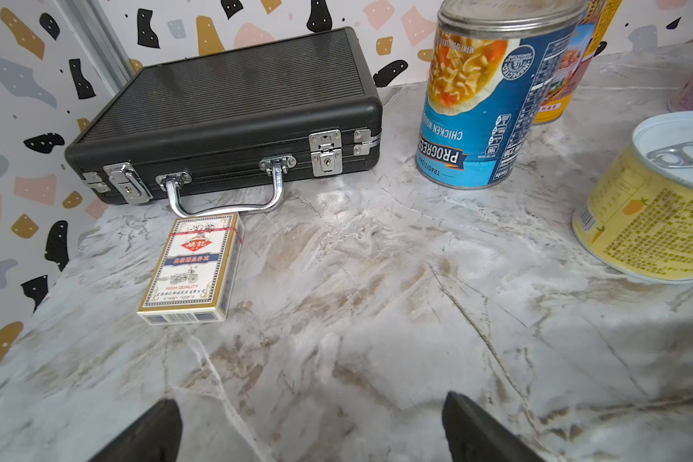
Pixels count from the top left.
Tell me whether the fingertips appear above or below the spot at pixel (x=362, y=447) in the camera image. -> above
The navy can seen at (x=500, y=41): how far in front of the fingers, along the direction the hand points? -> 13.9 centimetres
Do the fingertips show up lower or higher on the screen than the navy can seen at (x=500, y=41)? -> lower
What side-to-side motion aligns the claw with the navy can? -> 11.3 centimetres right
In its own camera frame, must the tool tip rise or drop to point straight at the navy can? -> up
